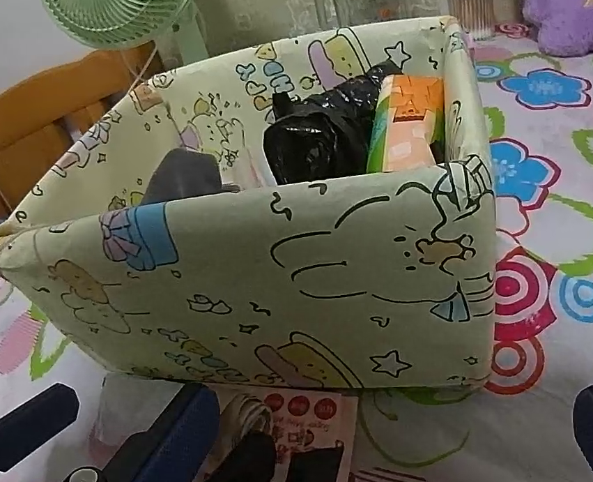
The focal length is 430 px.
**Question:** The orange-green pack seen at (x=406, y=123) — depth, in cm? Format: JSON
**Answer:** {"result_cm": 13.6}

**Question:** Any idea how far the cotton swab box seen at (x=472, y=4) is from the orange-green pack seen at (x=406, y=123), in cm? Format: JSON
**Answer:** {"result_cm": 38.6}

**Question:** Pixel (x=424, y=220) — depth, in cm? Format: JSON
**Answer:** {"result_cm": 9.3}

